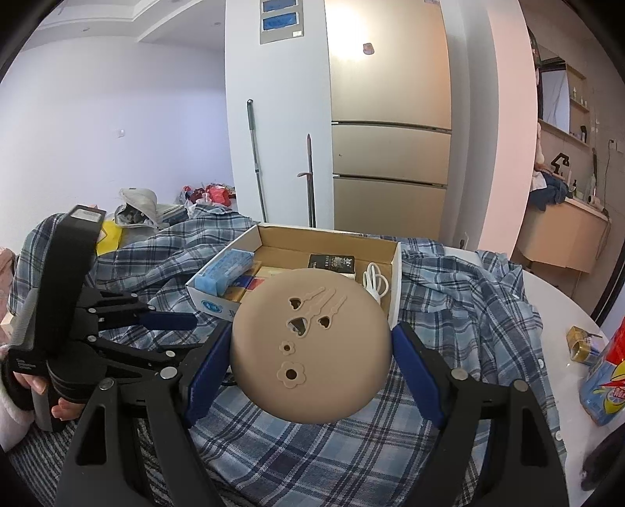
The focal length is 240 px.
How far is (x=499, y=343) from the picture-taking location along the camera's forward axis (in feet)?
0.58

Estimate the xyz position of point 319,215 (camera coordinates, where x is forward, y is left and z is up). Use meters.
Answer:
(1.729, -0.057, 0.331)

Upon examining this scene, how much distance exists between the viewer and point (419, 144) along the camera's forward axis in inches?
33.17

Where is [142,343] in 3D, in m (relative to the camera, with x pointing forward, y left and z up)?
(0.226, 0.205, -0.101)

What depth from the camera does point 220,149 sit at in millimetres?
3063

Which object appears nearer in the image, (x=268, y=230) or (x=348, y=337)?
(x=348, y=337)

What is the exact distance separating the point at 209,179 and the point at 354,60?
9.340ft

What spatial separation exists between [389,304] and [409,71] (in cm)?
96.6

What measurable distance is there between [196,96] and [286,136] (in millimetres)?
2072

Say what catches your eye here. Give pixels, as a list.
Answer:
- small gold box [582,343]

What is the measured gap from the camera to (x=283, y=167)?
162.3 cm

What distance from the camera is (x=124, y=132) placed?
1.67 metres

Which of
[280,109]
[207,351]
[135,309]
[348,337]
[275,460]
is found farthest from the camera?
[280,109]

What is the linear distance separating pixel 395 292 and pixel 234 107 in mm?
1826

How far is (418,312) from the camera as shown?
272 millimetres

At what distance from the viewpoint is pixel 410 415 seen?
162mm

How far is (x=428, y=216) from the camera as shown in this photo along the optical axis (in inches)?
38.65

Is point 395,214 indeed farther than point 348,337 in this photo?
Yes
